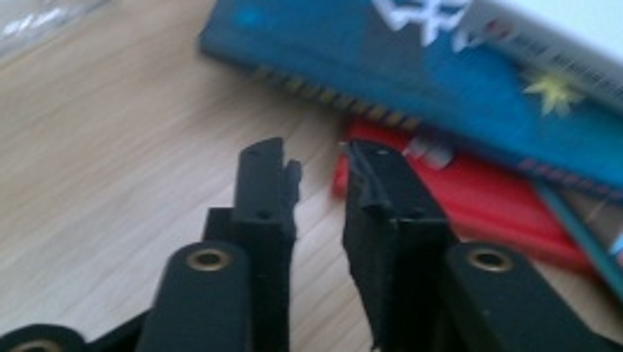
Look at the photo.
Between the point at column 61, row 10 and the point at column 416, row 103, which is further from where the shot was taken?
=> The point at column 61, row 10
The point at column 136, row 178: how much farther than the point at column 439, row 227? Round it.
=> 7 cm
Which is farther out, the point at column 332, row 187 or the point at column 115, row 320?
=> The point at column 332, row 187
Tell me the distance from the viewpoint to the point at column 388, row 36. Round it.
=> 15 cm
